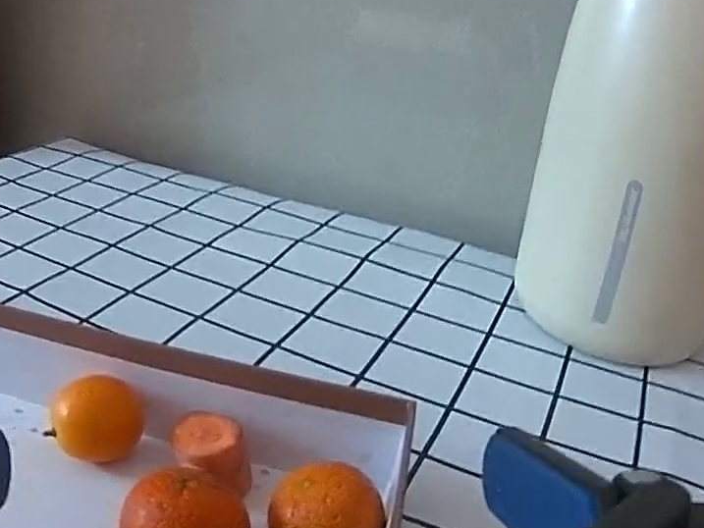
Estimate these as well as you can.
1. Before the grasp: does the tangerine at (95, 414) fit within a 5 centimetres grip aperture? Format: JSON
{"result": true}
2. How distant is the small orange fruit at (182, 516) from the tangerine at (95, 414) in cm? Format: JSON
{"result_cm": 6.7}
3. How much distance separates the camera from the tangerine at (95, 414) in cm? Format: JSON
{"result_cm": 27.1}
